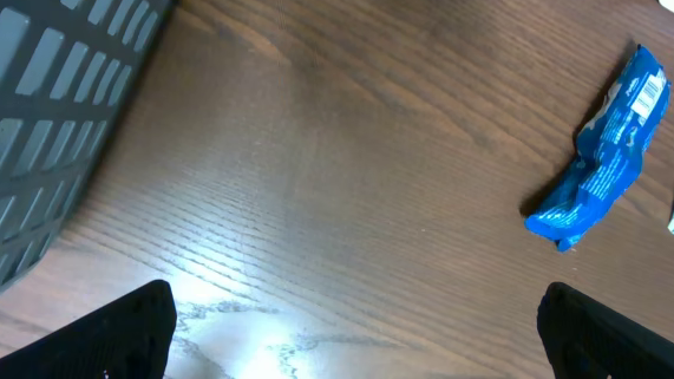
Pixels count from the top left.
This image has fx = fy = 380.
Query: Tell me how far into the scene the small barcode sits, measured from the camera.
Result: ~0.305 metres.
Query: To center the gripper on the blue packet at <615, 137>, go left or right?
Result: Right.
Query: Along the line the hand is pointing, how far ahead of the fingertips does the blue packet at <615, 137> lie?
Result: ~0.209 metres.
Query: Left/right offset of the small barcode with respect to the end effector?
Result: Right: 0.237 metres.
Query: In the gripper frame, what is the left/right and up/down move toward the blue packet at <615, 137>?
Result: Right: 0.207 metres; down: 0.038 metres.
